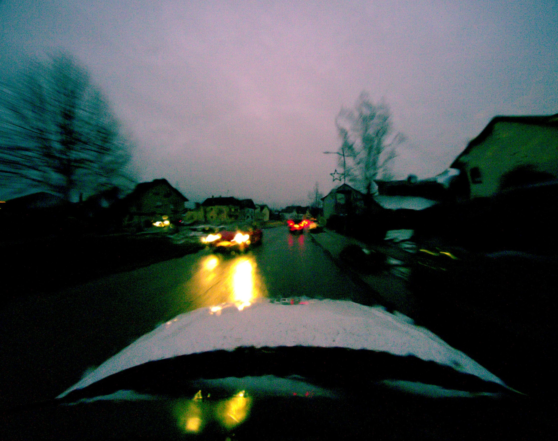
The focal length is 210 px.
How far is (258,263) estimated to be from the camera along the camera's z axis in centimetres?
726

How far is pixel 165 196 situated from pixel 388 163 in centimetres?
5479

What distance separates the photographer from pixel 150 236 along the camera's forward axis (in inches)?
604

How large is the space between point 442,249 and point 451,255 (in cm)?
14

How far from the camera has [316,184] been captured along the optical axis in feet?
86.6

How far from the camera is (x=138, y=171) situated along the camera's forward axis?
10.7 m

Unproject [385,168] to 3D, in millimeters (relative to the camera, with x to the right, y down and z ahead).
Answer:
(3519, -1724, 7154)

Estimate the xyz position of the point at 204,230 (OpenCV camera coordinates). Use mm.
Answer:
(-7699, 1101, 20514)

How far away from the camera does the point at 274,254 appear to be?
9294 mm

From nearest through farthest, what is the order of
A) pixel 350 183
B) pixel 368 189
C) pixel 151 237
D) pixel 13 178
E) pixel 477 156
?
1. pixel 350 183
2. pixel 368 189
3. pixel 13 178
4. pixel 151 237
5. pixel 477 156

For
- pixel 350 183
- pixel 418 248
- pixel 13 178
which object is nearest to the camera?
pixel 418 248

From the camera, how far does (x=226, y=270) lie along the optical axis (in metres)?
6.40

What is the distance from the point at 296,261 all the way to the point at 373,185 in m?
3.82

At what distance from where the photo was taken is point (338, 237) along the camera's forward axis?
16935mm

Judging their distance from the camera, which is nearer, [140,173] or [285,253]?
[285,253]

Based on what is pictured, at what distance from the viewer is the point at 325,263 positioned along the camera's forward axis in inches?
285

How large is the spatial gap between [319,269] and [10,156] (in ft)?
42.6

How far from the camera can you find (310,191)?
26.4 metres

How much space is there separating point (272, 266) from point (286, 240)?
824 cm

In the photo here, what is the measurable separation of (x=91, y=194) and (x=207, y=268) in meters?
8.14

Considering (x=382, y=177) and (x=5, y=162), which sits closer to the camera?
(x=382, y=177)

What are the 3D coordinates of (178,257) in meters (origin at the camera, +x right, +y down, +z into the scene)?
(-4.42, 1.61, 8.83)

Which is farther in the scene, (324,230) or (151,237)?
(324,230)
